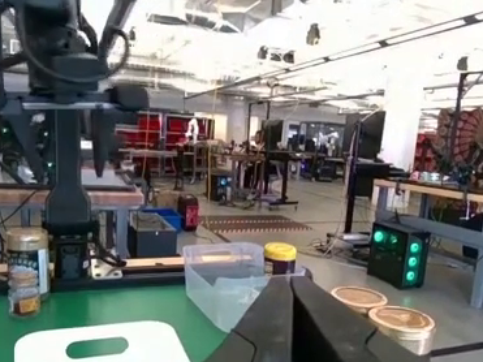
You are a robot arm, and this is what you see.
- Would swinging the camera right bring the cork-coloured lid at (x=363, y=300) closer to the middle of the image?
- yes
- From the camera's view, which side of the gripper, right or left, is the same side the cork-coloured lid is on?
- right
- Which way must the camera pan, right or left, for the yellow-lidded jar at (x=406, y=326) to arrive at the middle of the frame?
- right
